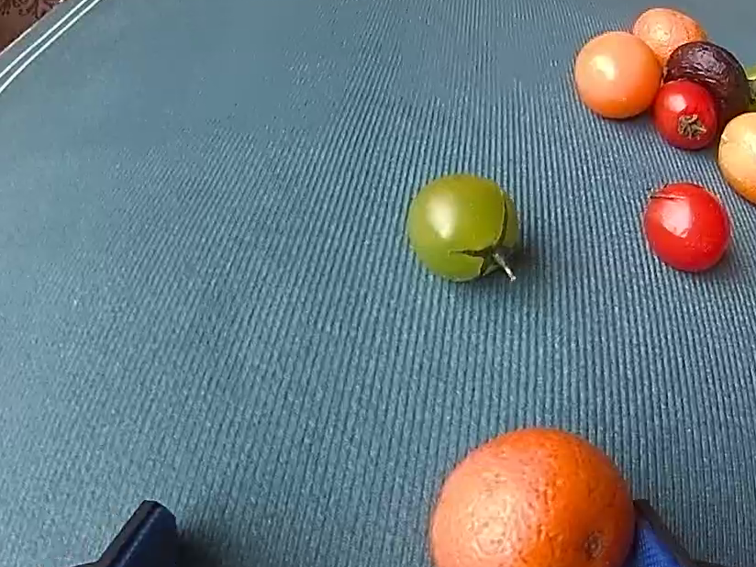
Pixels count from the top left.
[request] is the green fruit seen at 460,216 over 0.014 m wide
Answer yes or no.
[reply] Yes
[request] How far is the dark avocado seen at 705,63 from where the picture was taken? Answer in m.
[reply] It's 0.181 m away.
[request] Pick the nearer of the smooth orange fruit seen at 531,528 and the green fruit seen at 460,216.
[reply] The nearer one is the smooth orange fruit.
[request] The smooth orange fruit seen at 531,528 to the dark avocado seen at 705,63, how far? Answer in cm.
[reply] Around 20.2 cm, point to point.
